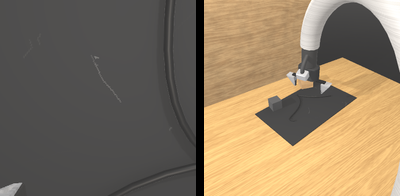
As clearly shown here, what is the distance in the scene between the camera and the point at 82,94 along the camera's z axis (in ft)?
0.54

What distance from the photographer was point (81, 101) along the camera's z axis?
0.17 meters

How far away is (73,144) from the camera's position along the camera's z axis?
0.572ft

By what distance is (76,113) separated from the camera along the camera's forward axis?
168mm

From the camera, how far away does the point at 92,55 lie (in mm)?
156

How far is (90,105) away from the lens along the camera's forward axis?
0.542 feet

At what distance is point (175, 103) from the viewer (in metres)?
0.15

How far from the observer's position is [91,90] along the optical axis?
163 millimetres
